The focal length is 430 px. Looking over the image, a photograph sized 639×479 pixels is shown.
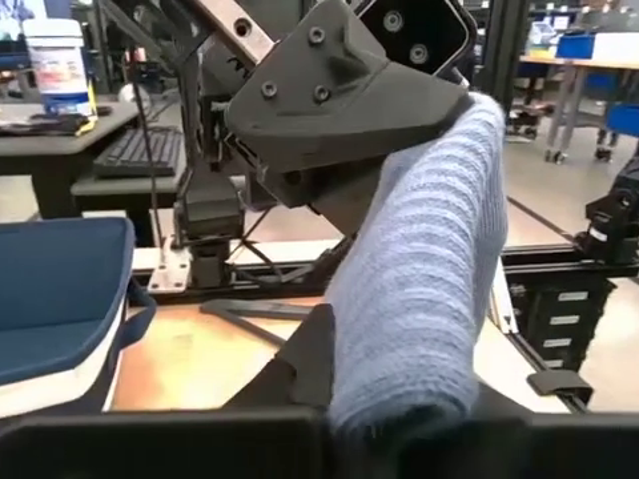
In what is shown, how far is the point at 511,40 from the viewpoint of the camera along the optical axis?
505mm

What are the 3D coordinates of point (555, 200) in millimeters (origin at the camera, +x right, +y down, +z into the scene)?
(1920, -318, 3574)

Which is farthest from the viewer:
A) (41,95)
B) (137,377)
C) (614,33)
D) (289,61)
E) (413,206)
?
(614,33)

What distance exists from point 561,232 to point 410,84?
333.9 cm

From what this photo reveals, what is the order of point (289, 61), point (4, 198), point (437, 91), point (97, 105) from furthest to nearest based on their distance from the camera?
point (4, 198)
point (97, 105)
point (289, 61)
point (437, 91)

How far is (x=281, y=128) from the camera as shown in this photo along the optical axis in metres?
0.138

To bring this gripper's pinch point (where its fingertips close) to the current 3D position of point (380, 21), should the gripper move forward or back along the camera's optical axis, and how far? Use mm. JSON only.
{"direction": "forward", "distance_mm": 78}

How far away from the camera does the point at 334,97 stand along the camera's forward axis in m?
0.139

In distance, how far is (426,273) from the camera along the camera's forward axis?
73 millimetres

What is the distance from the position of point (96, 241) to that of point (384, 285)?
1.654 ft

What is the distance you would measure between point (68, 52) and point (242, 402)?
42.26 inches

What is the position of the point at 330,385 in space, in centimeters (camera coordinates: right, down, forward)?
(0.2, 2.2, 6.6)

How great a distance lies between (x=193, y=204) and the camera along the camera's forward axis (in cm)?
52.5

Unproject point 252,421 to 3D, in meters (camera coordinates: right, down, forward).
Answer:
(-0.006, 0.015, 0.035)

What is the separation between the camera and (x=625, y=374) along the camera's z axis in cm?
173.8

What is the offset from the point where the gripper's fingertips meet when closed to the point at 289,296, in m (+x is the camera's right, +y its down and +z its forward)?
(-0.048, 0.058, 0.487)

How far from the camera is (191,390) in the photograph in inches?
17.01

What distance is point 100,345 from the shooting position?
12.13 inches

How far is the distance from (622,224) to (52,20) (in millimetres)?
1110

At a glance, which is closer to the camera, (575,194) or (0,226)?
(0,226)

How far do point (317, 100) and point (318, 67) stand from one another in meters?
0.012

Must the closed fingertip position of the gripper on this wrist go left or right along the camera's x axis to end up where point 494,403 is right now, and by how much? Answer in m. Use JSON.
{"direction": "right", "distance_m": 0.018}

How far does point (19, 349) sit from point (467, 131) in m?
0.544

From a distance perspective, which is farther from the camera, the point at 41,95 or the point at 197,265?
the point at 41,95

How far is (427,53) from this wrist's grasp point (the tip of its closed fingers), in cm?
13.9

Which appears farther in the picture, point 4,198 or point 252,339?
point 4,198

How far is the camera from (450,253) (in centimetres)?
7.7
